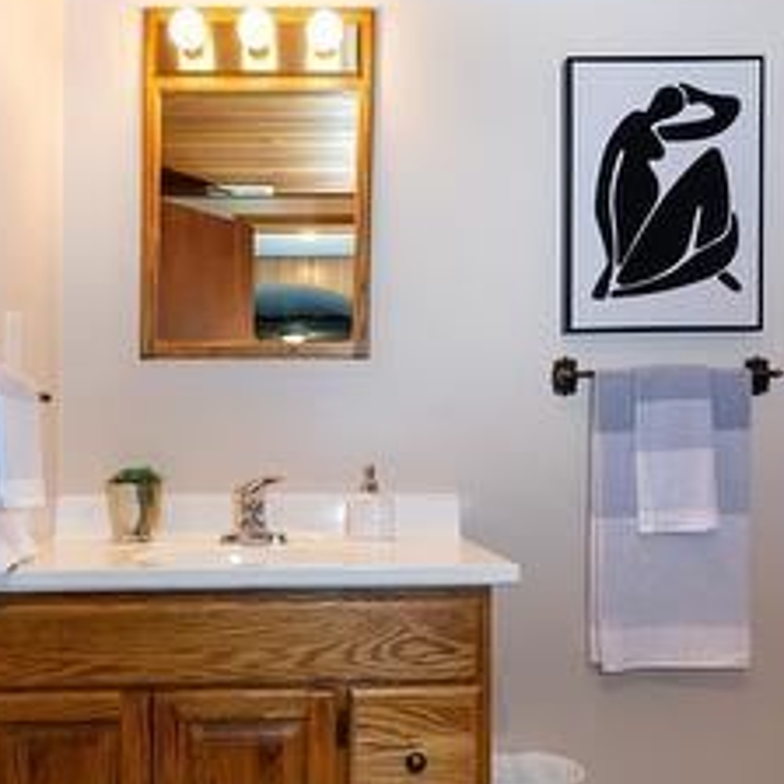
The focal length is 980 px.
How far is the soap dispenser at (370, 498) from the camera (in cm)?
243.2
